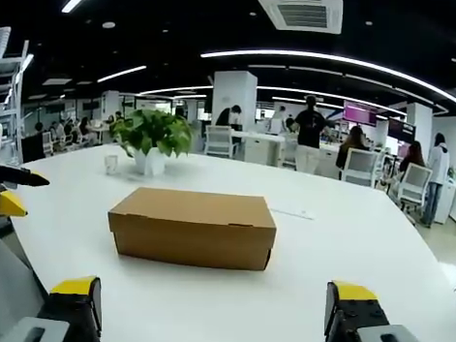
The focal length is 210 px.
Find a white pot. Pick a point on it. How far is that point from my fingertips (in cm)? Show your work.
Where the fingertips would meet: at (228, 269), depth ≈ 12.8 cm
White pot: at (150, 165), depth ≈ 88.1 cm
Ahead = object depth - fingertip depth = 88.1 - 12.8 = 75.3 cm
Right of the fingertips ≈ -28.4 cm
Down from the fingertips ≈ -14.9 cm
Total distance = sqrt(ahead^2 + right^2 + down^2) = sqrt(75.3^2 + (-28.4)^2 + (-14.9)^2) = 81.8 cm
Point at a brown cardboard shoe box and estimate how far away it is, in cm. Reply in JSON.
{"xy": [163, 225], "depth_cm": 33.4}
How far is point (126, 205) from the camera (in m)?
0.368
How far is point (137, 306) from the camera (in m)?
0.255
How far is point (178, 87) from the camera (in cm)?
565.5
